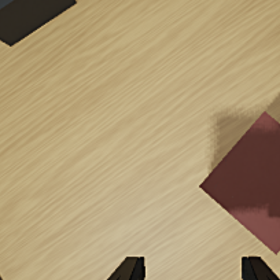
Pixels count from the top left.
**Question:** How far into the scene is point (85, 48), counting from the camera? (Unit: mm)
**Answer:** 228 mm

**Question:** depth from camera for point (266, 254)
(Unit: mm)
**Answer:** 190 mm

**Question:** How far away from the viewer does the cube at (271, 183) sit? (Unit: mm)
**Answer:** 149 mm

**Question:** How much distance separates the camera from point (126, 77)? (Unit: mm)
**Answer:** 219 mm

**Question:** is point (36, 103) further away than 100 mm from cam
Answer yes or no.
**Answer:** yes

**Question:** What's the camera depth reading for point (29, 198)? (Unit: mm)
**Answer:** 229 mm

